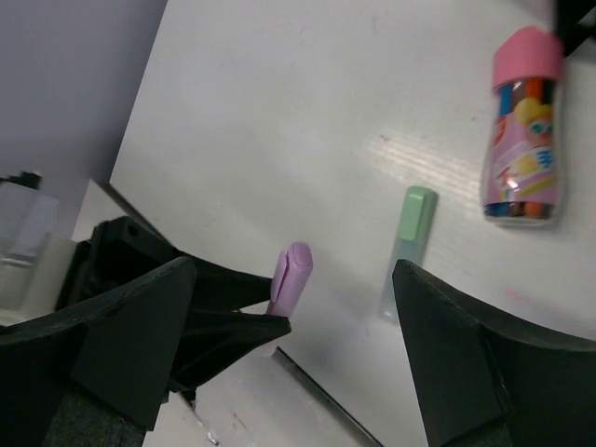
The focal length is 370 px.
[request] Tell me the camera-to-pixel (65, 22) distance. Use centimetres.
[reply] 50.9
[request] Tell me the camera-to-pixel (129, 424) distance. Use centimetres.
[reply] 9.8
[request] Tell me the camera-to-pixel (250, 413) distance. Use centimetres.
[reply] 40.4
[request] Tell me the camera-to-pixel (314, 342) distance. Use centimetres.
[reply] 36.3
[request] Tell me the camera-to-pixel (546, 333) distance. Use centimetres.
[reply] 7.6
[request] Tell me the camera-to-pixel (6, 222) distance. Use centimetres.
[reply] 14.6
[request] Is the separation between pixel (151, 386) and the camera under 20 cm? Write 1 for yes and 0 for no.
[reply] 1
